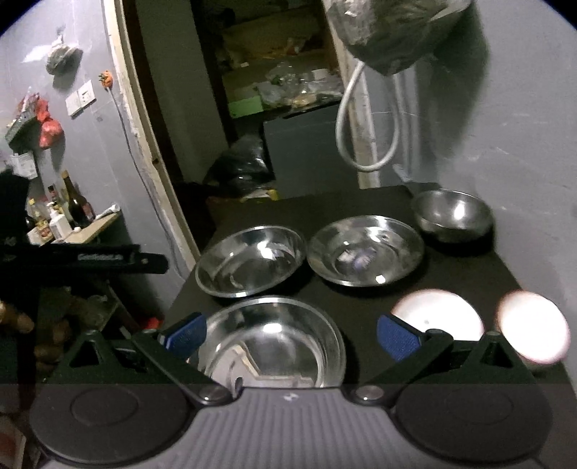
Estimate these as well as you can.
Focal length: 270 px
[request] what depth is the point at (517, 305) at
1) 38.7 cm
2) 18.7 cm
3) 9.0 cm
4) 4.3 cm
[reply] 2) 18.7 cm
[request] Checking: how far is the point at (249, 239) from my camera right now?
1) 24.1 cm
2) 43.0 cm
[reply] 2) 43.0 cm
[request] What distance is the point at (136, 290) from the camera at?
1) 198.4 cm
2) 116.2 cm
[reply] 2) 116.2 cm
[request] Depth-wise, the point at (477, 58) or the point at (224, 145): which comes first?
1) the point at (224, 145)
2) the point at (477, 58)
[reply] 2) the point at (477, 58)
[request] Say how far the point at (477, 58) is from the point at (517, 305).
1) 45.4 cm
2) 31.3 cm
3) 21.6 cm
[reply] 2) 31.3 cm
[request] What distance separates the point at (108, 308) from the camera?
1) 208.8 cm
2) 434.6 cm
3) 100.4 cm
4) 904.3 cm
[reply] 3) 100.4 cm
